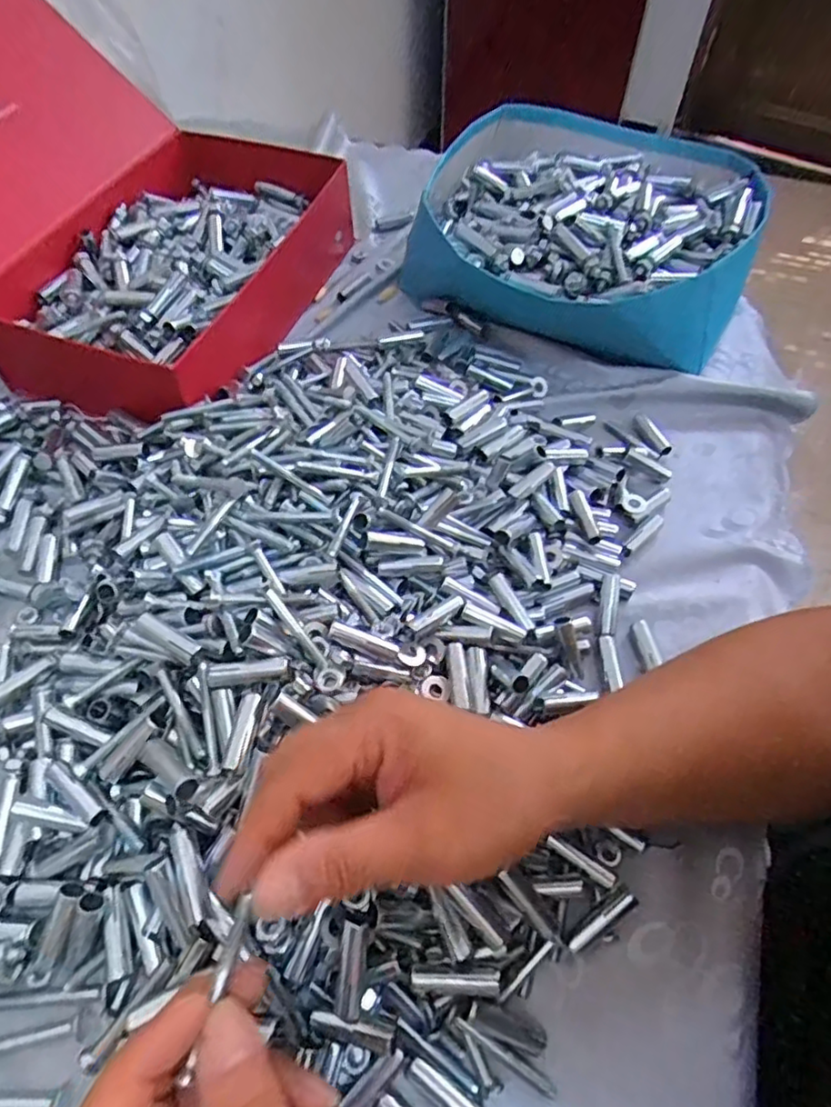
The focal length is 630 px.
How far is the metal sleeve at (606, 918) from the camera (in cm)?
30.0
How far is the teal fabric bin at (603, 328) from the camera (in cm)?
56.7
